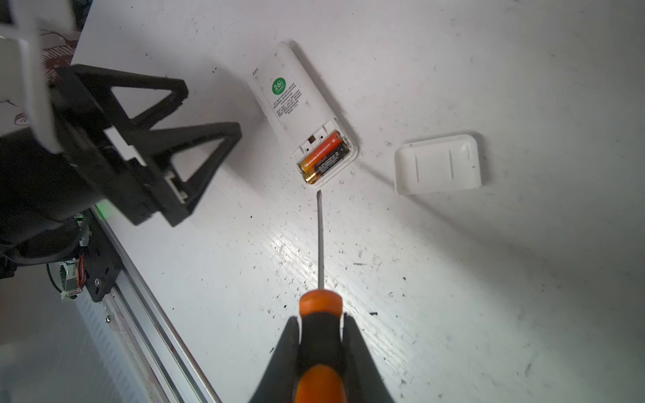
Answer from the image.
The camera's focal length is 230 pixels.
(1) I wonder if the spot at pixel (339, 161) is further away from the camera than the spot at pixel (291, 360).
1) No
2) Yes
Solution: 2
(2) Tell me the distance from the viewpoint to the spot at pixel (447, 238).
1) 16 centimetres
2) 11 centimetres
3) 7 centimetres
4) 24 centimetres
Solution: 1
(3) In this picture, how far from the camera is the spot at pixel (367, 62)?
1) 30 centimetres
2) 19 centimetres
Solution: 2
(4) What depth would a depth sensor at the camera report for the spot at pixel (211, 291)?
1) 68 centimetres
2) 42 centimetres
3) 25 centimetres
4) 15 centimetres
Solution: 3
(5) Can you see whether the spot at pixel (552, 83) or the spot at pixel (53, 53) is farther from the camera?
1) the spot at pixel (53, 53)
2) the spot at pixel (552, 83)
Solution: 1
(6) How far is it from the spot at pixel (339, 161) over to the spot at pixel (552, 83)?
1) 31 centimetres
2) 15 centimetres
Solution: 2
